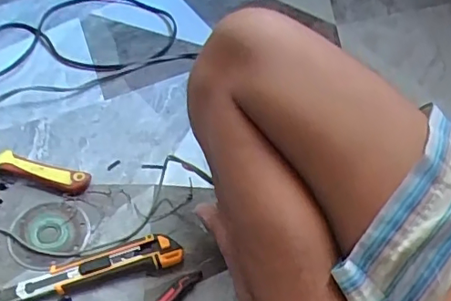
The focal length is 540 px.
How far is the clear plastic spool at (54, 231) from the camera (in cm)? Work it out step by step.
Opposite edges: (6, 239), (89, 239)
True size ~ 9.6 cm
Size in pixels = 89 - 6 = 83 px
Distance from the camera = focal length * true size / size in pixels = 540 * 9.6 / 83 = 62.5 cm
